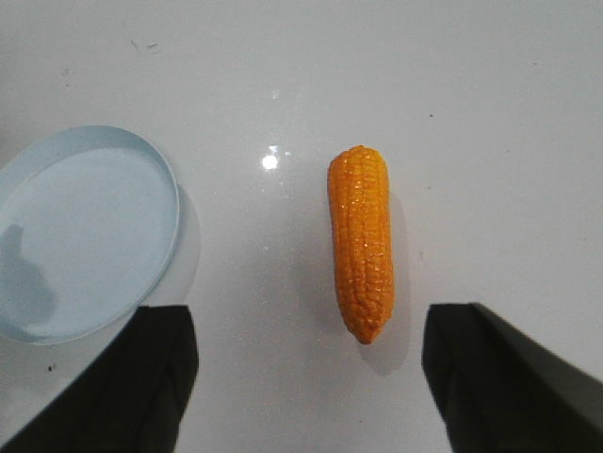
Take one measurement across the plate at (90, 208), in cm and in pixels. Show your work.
True span ≈ 18.0 cm
Edge pixels: (89, 126), (89, 332)
Span in pixels = 332 - 126 = 206 px
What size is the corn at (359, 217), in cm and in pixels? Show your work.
True span ≈ 13.4 cm
Edge pixels: (355, 146), (367, 343)
Span in pixels = sqrt((367 - 355)^2 + (343 - 146)^2) = 197 px
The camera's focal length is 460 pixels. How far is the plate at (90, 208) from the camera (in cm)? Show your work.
Depth = focal length * true span / span in pixels = 460 * 18.0 / 206 = 40.2 cm
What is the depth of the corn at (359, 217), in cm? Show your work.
Depth = focal length * true span / span in pixels = 460 * 13.4 / 197 = 31.3 cm
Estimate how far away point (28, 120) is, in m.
0.453
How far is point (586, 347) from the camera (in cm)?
29.5
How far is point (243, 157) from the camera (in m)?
0.395
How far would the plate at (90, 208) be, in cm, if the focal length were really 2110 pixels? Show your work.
Depth = focal length * true span / span in pixels = 2110 * 18.0 / 206 = 184.4 cm
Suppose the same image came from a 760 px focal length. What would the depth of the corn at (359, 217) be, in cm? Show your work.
Depth = focal length * true span / span in pixels = 760 * 13.4 / 197 = 51.7 cm
